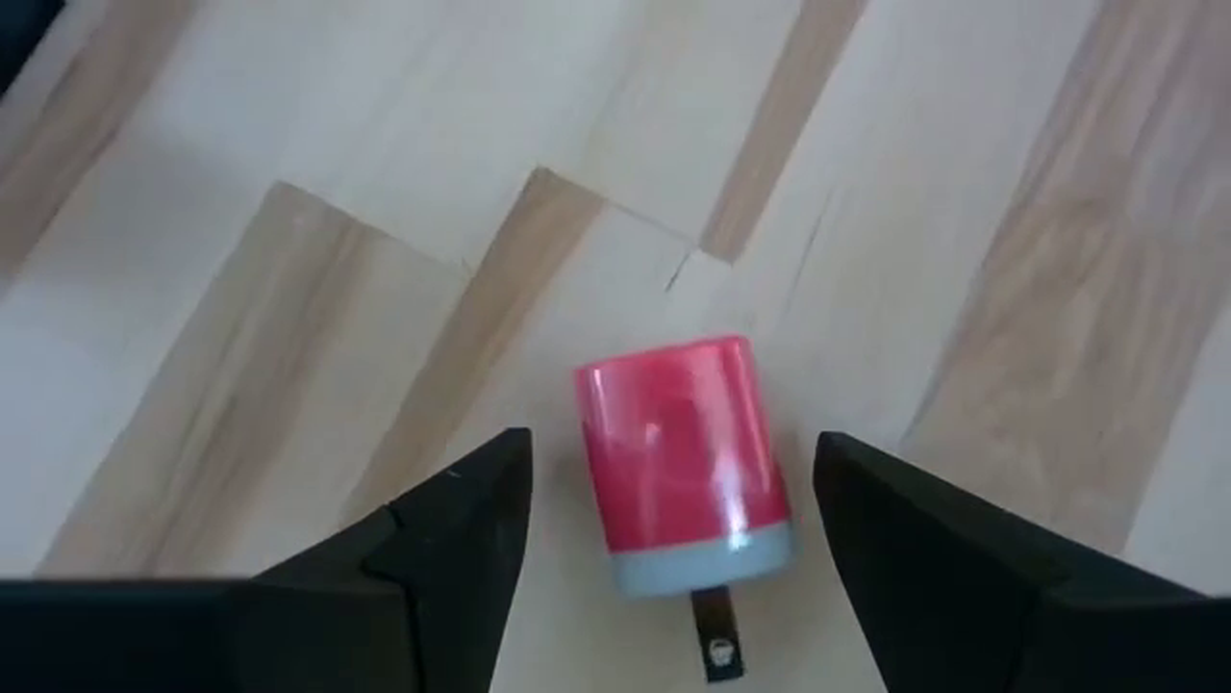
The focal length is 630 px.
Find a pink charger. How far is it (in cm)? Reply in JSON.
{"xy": [695, 511], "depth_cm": 10.0}
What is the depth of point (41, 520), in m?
0.11
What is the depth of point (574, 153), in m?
0.12
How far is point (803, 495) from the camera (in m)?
0.12
